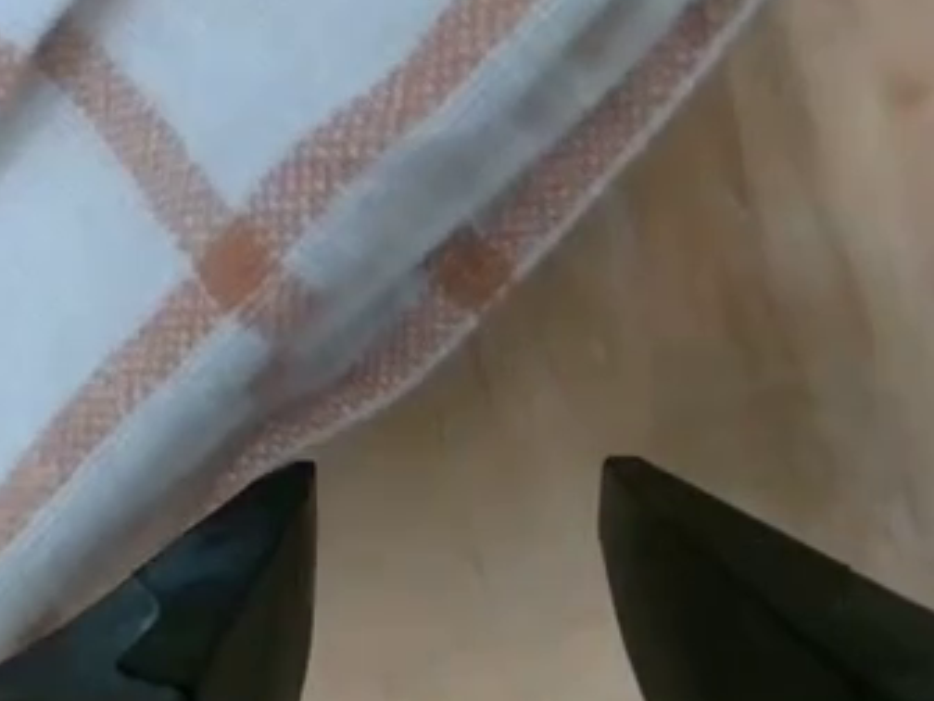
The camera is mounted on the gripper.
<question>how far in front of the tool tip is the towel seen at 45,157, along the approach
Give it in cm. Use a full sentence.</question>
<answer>Moving straight along its axis, the tool tip reaches the level of the towel seen at 45,157 after 2 centimeters.</answer>
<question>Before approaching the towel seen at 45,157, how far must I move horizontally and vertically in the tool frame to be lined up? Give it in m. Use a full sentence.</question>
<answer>In the tool frame, pointing the fingers straight at the towel seen at 45,157 calls for a shift of 0.05 meters to the left and 0.04 meters up.</answer>
